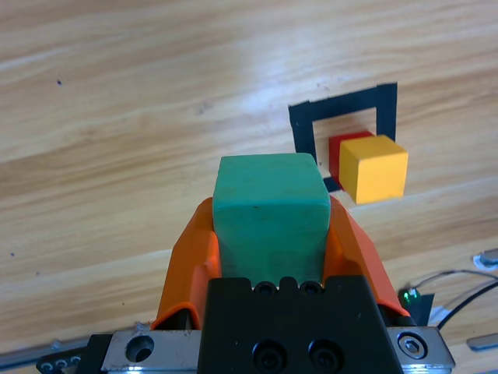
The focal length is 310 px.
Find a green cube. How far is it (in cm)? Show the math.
Position in the image: (270, 211)
Endpoints: (213, 222), (330, 217)
Span in pixels = √((330 - 213)² + (222 - 217)²) = 117 px
True span ≈ 4.1 cm
Depth = focal length · true span / span in pixels = 310 · 4.1 / 117 = 10.9 cm
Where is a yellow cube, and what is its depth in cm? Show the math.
Position in the image: (375, 167)
Endpoints: (339, 169), (407, 169)
Span in pixels = 407 - 339 = 68 px
True span ≈ 5.4 cm
Depth = focal length · true span / span in pixels = 310 · 5.4 / 68 = 24.6 cm
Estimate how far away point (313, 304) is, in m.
0.071
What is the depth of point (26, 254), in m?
0.338
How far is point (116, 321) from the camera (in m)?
0.400
